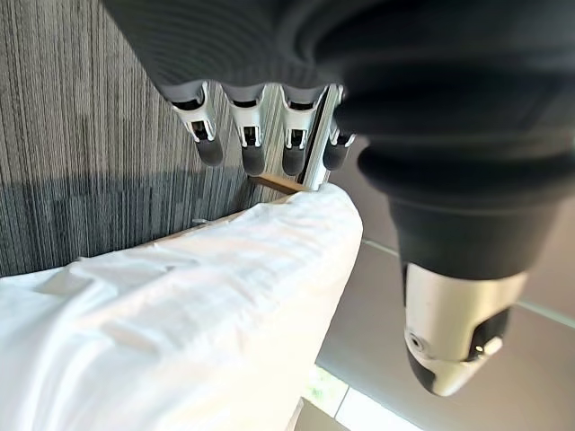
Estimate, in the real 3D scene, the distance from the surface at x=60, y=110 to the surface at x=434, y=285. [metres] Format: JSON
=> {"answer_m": 0.757}
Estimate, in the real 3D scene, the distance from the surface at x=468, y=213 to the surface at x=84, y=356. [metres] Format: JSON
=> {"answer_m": 0.333}
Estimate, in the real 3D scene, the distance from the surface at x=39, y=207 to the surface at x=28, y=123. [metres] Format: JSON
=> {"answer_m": 0.176}
